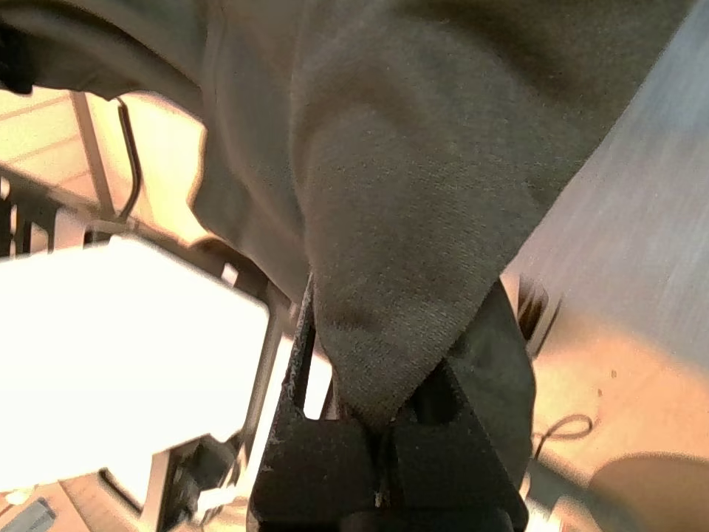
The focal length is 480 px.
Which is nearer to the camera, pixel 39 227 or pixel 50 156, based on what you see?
pixel 39 227

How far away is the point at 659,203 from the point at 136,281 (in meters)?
0.370

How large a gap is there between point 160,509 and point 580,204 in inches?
18.76

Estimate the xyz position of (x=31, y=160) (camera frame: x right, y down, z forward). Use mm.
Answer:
(-956, -311, 1316)

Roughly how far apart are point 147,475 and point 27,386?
0.198 metres

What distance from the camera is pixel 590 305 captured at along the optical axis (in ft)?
0.667

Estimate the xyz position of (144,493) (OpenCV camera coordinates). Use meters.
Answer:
(-0.217, 0.234, 0.466)

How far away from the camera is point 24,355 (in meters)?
0.307

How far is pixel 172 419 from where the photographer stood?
1.193 ft

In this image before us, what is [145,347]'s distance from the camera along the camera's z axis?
0.353m

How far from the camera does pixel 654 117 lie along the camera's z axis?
14.7cm

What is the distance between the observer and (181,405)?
36.7cm

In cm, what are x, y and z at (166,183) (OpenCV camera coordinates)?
(-55.3, -23.8, 133.9)

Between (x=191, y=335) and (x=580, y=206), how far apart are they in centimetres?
30.2

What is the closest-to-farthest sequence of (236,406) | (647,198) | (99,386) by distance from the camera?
(647,198) → (99,386) → (236,406)

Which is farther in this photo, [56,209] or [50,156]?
[50,156]

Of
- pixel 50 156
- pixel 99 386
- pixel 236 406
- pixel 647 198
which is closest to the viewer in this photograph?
pixel 647 198

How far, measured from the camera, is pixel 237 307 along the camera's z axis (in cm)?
40.6

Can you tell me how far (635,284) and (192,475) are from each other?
432mm

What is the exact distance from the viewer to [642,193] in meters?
0.162

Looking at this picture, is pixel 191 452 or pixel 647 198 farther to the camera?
pixel 191 452

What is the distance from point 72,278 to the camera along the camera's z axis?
1.185 feet

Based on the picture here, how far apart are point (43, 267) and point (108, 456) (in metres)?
0.157
